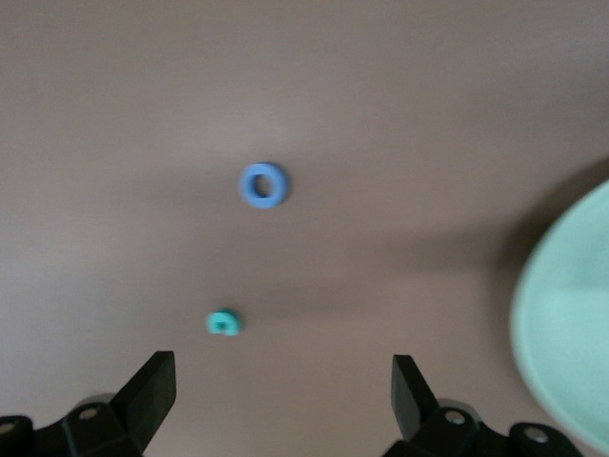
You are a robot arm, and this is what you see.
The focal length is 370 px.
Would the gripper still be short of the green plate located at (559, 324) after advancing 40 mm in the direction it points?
yes
